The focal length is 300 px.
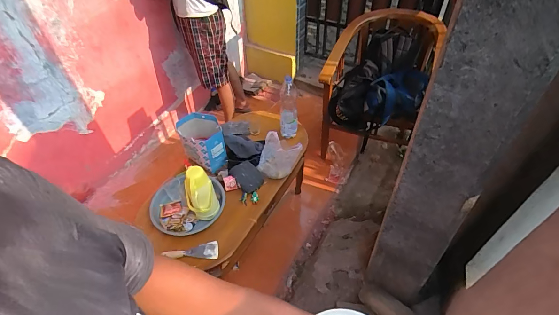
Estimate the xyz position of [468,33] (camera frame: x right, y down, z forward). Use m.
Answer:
(0.343, -0.226, 0.552)

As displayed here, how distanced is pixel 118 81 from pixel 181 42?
0.39 metres

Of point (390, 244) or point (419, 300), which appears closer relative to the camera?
point (390, 244)

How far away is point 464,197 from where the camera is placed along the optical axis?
0.75 metres

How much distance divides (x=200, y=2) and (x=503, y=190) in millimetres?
1415

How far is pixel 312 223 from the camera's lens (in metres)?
1.76

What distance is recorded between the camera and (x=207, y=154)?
1.25 meters

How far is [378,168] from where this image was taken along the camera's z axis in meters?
1.95

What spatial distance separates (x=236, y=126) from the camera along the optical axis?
5.084 ft

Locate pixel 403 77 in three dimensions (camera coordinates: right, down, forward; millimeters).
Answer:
(767, -494, 1878)

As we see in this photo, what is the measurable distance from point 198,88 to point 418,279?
169.4 centimetres

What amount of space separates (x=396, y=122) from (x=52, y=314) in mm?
1667

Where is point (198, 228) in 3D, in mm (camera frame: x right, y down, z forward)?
(-306, 269, 1148)

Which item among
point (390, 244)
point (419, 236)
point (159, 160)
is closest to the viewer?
point (419, 236)

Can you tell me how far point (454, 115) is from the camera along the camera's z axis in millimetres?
653

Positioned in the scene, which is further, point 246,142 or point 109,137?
point 109,137

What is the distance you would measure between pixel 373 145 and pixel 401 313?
1147 millimetres

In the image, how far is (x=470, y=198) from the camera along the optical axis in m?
0.75

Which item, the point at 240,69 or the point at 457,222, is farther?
the point at 240,69

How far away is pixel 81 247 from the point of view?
0.25 m

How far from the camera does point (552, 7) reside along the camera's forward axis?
1.511 feet

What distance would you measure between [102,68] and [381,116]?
56.34 inches

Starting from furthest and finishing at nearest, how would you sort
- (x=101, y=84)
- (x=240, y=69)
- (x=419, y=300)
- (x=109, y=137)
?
(x=240, y=69) → (x=109, y=137) → (x=101, y=84) → (x=419, y=300)
